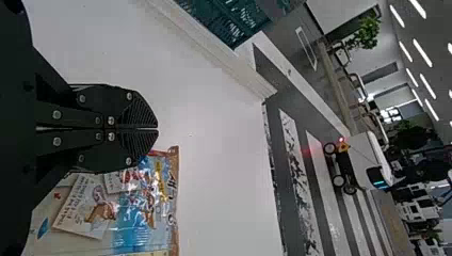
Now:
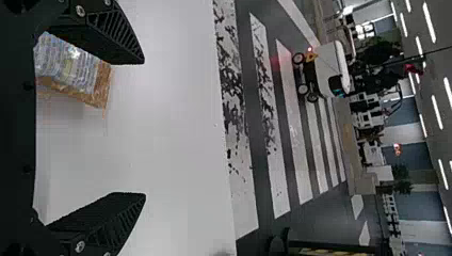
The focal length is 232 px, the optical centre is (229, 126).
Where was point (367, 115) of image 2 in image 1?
[415, 206]
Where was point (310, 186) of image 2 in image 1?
out of view
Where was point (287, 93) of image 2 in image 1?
[322, 186]
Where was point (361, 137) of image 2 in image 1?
[413, 232]
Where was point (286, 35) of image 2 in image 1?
[313, 125]
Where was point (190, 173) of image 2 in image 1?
out of view
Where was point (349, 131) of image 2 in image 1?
[397, 226]
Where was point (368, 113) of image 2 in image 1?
[415, 203]
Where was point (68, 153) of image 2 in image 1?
out of view
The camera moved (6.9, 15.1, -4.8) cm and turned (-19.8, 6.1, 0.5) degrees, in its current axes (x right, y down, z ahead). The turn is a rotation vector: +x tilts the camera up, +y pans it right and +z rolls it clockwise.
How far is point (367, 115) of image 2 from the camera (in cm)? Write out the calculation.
In image 1: (415, 206)
Lens distortion: small
Corrected for the turn = (415, 206) rotated by (19.8, -6.1, -0.5) degrees = (370, 119)
Disparity in y = 119 - 115 = 4 px, too small to triangulate
Estimated depth ≈ 793.7 cm
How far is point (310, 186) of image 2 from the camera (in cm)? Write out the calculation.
In image 1: out of view, so can't triangulate
Estimated depth ≈ 326.4 cm
